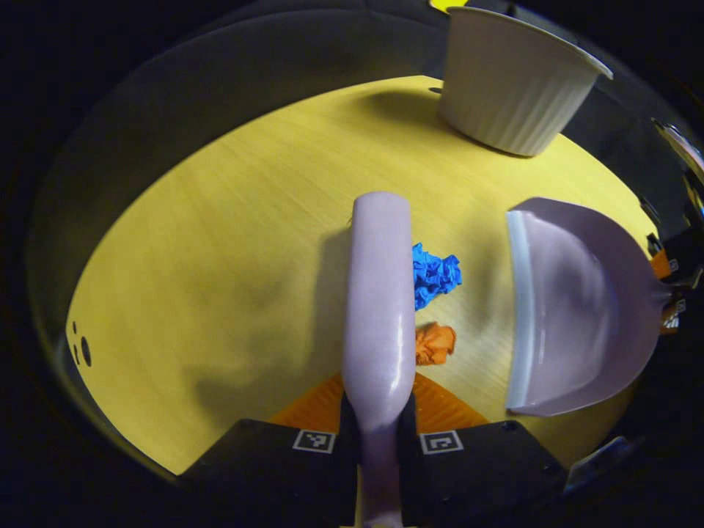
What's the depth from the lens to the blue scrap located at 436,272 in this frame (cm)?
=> 15
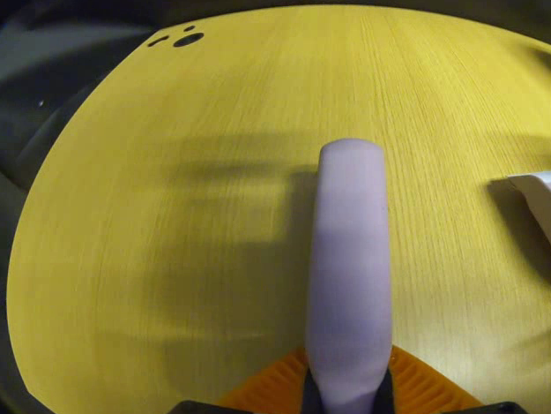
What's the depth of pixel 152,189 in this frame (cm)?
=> 24
